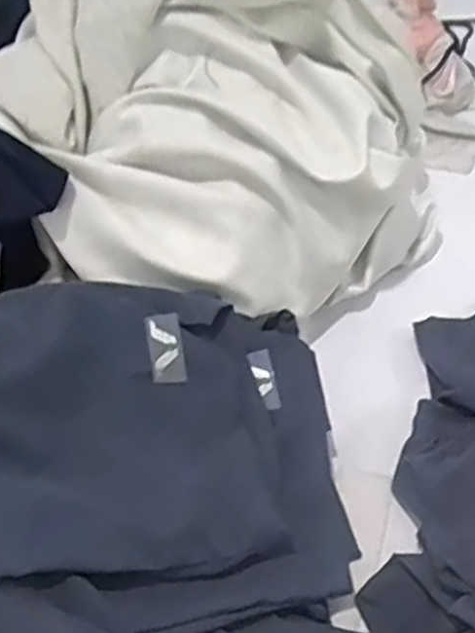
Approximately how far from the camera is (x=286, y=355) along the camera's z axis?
614 mm

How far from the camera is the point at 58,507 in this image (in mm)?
481

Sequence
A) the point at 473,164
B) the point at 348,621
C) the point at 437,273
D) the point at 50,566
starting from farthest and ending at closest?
the point at 473,164 → the point at 437,273 → the point at 348,621 → the point at 50,566

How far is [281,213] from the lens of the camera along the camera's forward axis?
642 mm

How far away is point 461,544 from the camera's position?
508 millimetres

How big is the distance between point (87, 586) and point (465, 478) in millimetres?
291

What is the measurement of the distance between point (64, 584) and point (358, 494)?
26.0cm

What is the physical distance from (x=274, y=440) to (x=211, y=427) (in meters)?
0.052

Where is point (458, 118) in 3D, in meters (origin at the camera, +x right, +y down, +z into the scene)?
(0.268, -0.239, 0.905)

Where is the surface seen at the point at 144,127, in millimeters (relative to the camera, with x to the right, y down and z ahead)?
(-79, -160, 627)

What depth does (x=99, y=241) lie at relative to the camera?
0.633 metres

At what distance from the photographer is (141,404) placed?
1.842 ft

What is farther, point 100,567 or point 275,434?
point 275,434

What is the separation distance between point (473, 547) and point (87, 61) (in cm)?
50.0

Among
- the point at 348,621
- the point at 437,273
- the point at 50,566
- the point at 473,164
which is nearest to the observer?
the point at 50,566

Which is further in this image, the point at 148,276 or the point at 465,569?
the point at 148,276

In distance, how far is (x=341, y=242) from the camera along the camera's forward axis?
67.3cm

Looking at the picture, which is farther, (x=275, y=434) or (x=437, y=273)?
(x=437, y=273)

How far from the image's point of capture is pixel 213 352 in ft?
1.957

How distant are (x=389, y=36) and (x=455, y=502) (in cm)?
39.5

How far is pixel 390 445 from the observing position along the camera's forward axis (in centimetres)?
62.1

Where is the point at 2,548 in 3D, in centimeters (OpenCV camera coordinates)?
(-14.7, 14.5, 44.7)

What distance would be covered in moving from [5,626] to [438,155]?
2.257ft
